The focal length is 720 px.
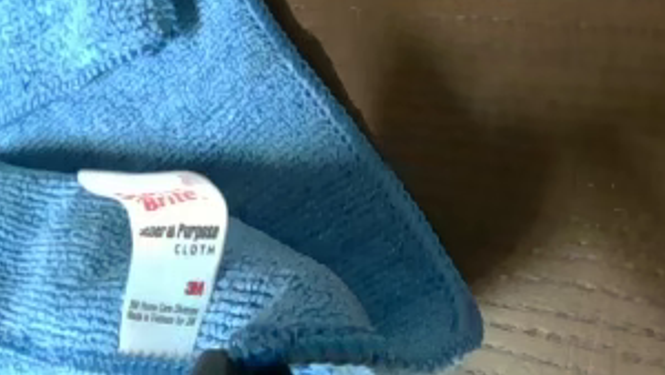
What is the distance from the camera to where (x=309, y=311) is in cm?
12.0

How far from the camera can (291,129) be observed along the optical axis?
16.2 centimetres

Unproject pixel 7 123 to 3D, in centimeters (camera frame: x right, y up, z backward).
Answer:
(-9.1, 1.8, -19.0)

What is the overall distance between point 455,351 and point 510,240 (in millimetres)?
25

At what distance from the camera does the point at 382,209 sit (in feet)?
0.511

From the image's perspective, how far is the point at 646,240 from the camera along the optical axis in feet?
0.463

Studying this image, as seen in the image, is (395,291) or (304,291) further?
(395,291)

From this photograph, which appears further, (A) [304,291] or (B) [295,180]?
(B) [295,180]

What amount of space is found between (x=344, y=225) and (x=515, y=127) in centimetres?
4.0

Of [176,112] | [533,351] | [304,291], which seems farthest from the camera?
[176,112]

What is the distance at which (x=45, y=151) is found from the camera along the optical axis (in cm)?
18.8

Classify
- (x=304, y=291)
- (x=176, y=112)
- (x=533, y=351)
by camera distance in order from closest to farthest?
(x=304, y=291) < (x=533, y=351) < (x=176, y=112)

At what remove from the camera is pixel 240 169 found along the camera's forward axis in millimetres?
167

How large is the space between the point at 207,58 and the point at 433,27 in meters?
0.053

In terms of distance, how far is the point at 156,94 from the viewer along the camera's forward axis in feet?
0.570

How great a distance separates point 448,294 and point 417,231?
0.045 feet

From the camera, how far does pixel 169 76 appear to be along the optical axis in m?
0.172

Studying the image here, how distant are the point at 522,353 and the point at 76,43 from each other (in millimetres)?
125

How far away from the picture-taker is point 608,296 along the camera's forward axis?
0.473ft

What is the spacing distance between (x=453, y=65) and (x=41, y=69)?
0.106 metres

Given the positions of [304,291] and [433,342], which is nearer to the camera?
[304,291]

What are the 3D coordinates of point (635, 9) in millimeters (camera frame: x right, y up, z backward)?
(56, 33, -140)

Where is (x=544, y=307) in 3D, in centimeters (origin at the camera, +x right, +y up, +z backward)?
(4.1, -2.3, -14.9)
